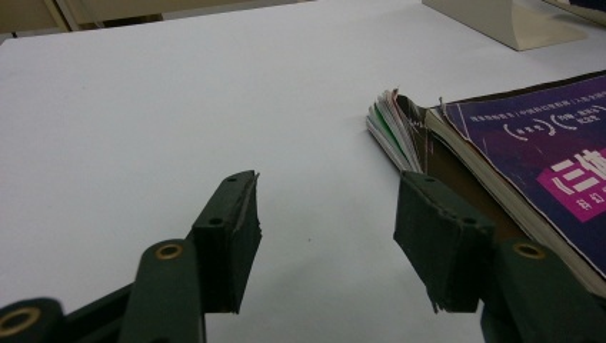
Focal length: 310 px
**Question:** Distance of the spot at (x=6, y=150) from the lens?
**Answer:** 179 mm from the camera.

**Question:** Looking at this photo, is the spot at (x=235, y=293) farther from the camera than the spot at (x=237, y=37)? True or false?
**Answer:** false

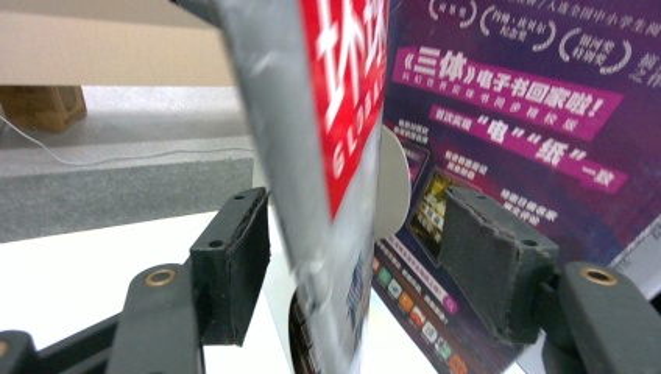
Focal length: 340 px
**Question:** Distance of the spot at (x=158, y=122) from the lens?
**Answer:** 1744 mm from the camera.

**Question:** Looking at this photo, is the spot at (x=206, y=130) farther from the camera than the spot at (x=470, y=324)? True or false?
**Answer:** true

